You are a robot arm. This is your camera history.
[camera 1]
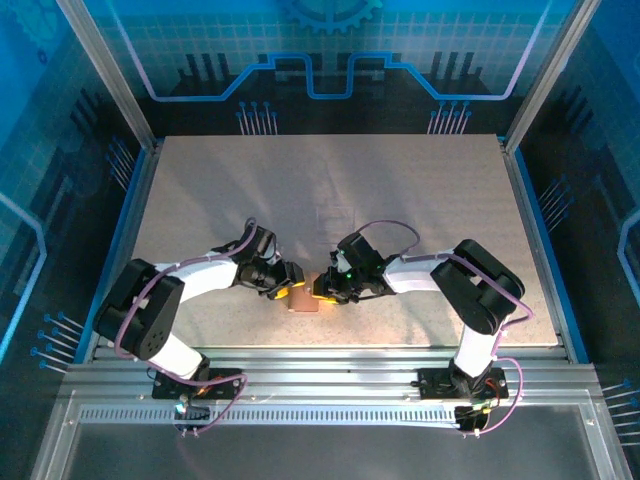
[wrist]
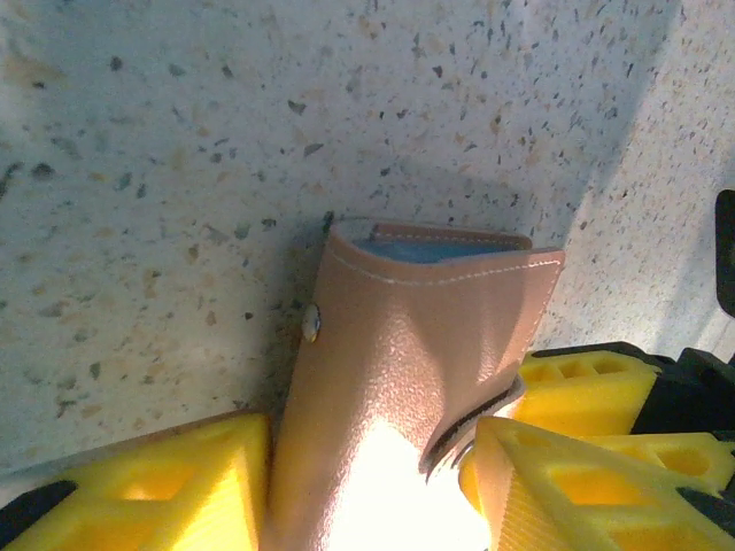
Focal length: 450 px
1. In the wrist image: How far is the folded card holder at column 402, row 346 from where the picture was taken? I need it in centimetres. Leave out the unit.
7.6
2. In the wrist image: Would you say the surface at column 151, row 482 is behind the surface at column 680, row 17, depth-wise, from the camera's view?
no
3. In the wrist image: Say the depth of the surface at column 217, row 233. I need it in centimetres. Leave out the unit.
7.3
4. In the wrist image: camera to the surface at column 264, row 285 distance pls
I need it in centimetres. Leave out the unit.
8.3
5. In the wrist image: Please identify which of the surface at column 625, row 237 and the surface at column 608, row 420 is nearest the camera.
surface at column 608, row 420
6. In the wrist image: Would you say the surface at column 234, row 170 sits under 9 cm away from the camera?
yes
